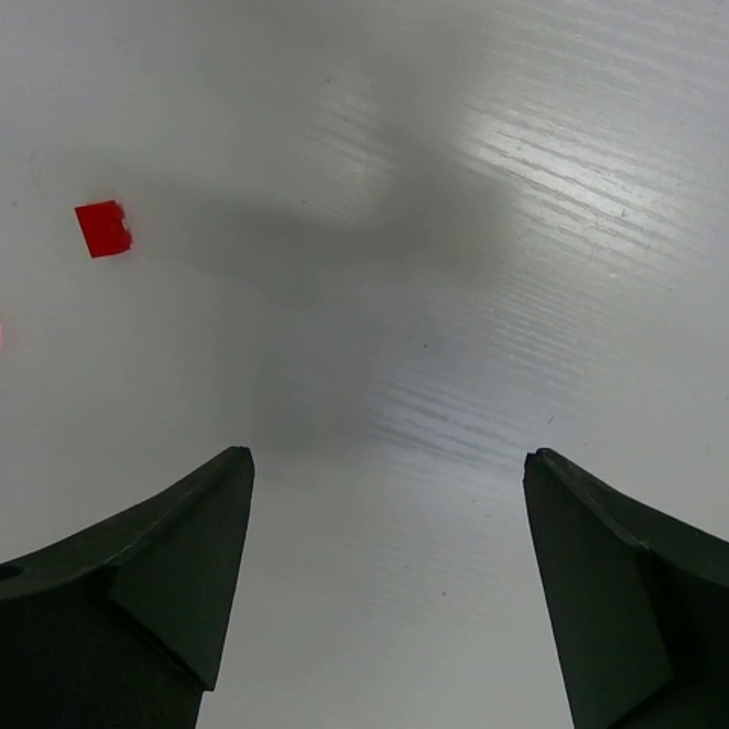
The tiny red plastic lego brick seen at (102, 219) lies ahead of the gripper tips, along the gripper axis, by 7.3 cm.
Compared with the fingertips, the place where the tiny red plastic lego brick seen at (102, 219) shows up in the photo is higher.
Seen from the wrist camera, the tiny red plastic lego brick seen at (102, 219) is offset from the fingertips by 8.7 cm left.
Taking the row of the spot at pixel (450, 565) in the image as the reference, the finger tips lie above it.
